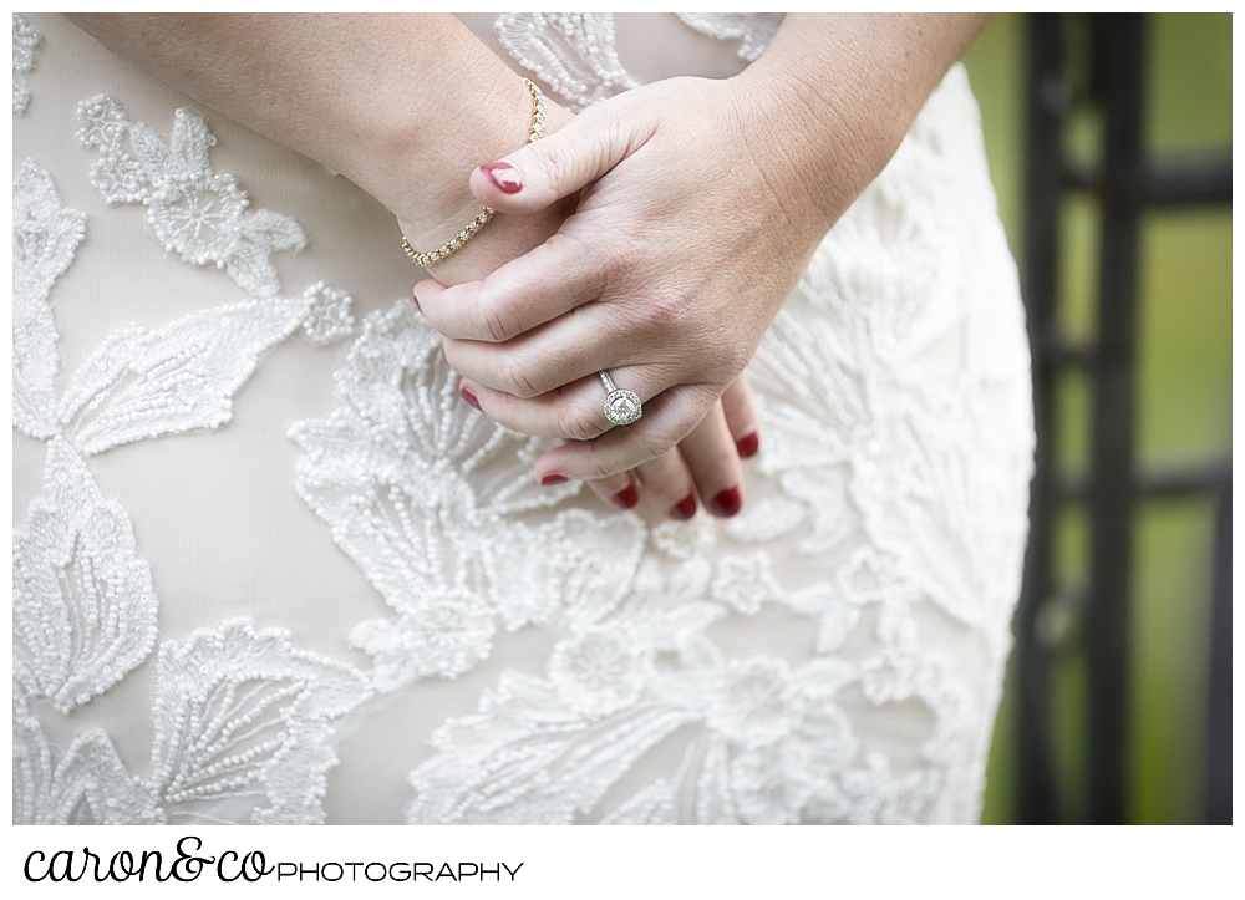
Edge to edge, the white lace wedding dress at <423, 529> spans 13 inches.
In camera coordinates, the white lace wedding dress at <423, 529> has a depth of 14 inches.
